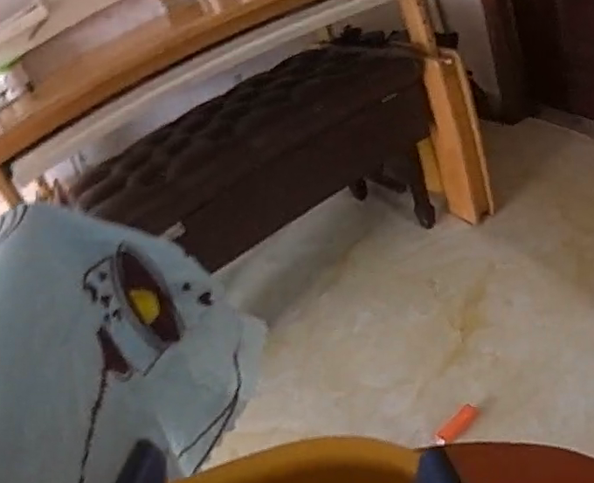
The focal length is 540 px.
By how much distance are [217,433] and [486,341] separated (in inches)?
30.95

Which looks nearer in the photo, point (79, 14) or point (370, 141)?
point (370, 141)

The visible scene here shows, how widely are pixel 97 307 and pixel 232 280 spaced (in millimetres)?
1163

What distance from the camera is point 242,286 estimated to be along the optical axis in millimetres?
1491

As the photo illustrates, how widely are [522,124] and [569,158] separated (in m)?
0.30

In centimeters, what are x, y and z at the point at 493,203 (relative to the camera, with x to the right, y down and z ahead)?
(54.8, -12.0, 144.5)

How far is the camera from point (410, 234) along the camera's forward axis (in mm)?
1450

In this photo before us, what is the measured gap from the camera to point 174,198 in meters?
1.02

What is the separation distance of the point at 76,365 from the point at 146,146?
1.05m

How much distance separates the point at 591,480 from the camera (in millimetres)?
369

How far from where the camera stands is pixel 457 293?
3.985 feet

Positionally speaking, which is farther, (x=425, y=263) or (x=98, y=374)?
(x=425, y=263)

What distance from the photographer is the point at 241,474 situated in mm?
240

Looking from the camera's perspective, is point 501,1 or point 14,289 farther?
point 501,1

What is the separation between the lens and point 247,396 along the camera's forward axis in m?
0.46

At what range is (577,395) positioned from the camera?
88.2cm

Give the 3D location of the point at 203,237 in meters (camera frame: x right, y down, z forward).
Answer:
(-0.187, -0.011, 1.082)

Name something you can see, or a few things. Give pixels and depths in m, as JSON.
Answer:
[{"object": "orange scrap", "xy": [455, 423], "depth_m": 0.923}]
